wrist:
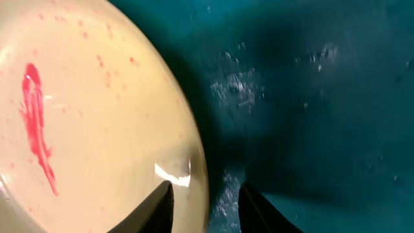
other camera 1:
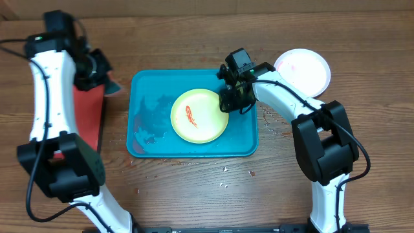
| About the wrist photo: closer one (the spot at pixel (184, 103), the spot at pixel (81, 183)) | The spot at pixel (184, 103) |
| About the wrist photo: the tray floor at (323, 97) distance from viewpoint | 88 millimeters |
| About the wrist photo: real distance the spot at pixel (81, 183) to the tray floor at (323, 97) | 138 millimeters |
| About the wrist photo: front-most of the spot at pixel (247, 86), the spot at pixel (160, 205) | The spot at pixel (160, 205) |
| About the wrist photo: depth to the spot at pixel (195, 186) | 103 millimeters |
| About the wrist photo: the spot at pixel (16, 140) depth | 136 millimeters |
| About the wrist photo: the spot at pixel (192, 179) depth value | 103 millimeters |
